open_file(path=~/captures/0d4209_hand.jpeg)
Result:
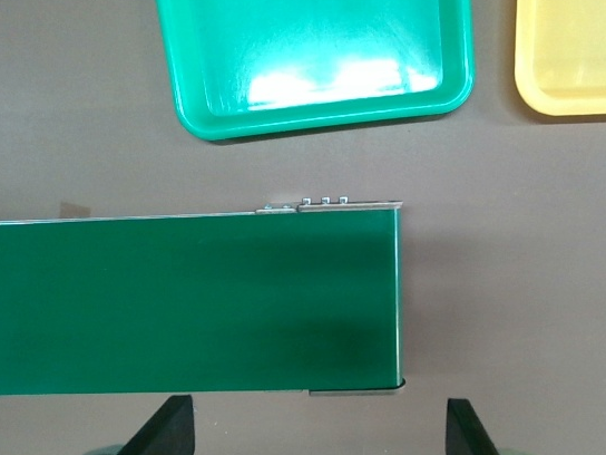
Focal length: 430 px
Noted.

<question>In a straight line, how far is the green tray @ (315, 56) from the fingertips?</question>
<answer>roughly 12.4 inches</answer>
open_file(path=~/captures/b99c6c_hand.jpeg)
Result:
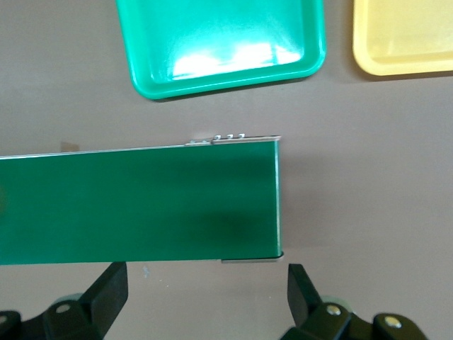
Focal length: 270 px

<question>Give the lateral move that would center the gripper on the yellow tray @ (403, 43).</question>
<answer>Maybe 9.4 inches right.</answer>
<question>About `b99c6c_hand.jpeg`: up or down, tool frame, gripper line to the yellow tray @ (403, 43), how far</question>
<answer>Shift 7.9 inches up to line up.</answer>
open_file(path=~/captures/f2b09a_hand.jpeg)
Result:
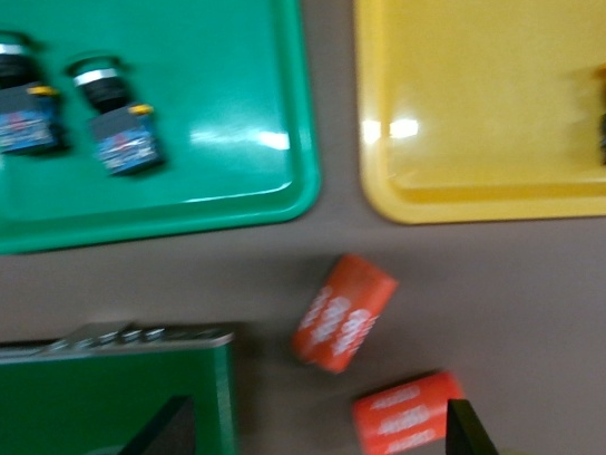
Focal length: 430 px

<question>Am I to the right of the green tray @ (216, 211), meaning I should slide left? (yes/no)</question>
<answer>Yes.</answer>
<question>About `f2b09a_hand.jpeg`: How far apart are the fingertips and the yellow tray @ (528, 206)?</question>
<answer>About 9.1 inches.</answer>
